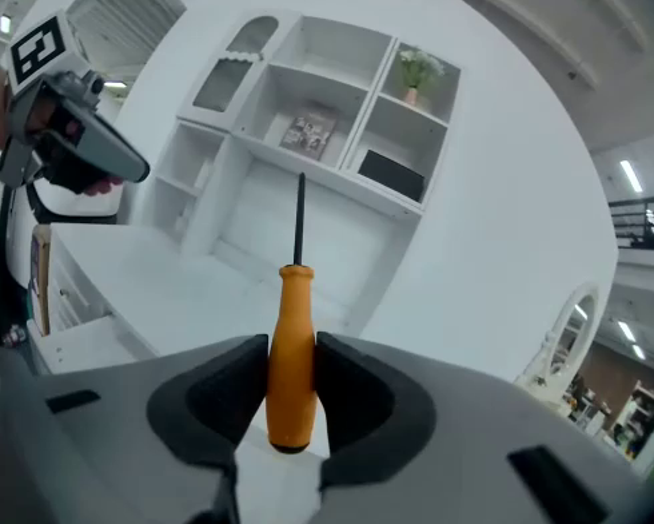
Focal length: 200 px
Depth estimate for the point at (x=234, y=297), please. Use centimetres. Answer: 62.2
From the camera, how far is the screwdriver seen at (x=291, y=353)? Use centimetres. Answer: 10.5
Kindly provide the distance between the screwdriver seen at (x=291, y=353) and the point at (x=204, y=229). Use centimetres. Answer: 77.3
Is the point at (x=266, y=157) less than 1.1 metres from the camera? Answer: Yes
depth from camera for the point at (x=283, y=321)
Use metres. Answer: 0.111
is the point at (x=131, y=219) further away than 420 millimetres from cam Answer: Yes
